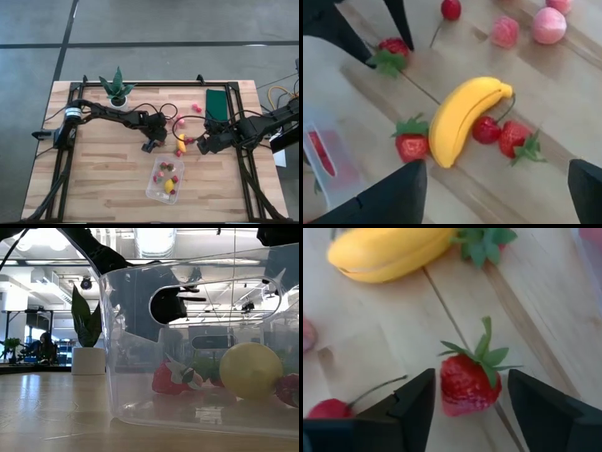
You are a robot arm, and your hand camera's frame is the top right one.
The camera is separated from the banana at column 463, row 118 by 26cm.
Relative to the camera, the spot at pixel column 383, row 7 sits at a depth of 34cm.
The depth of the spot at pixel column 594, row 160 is 25cm.
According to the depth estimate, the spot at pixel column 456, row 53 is 31cm from the camera.
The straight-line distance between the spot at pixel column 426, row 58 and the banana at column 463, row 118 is 9cm.
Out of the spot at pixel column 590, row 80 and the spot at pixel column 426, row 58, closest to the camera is the spot at pixel column 590, row 80.
